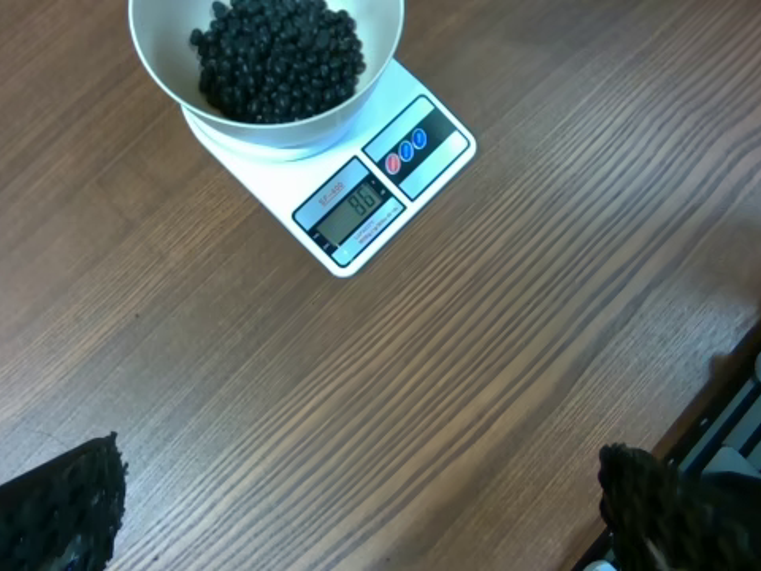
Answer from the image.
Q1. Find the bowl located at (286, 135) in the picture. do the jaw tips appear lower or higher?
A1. lower

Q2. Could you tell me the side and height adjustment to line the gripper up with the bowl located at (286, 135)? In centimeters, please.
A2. left 5.4, up 1.7

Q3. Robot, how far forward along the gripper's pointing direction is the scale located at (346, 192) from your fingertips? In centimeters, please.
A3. 29.7

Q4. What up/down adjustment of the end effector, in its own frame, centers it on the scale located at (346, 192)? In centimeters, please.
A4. down 3.1

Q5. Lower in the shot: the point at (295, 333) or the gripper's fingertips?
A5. the gripper's fingertips

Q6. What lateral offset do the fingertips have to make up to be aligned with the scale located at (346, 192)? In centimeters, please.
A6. left 2.1

